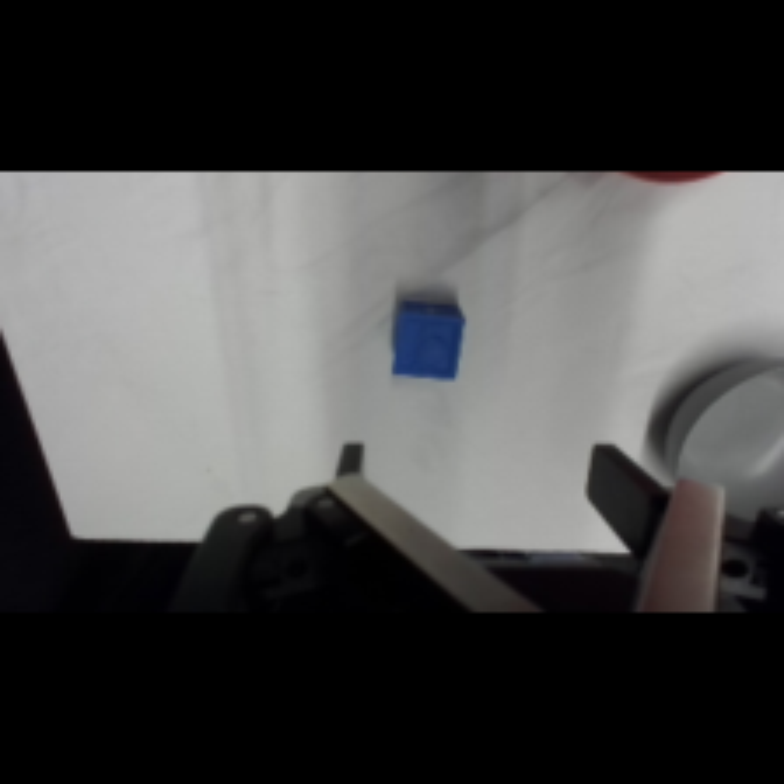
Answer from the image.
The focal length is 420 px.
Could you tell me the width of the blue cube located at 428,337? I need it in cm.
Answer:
5.4 cm.
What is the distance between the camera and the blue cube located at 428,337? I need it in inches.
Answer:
14.2 in.
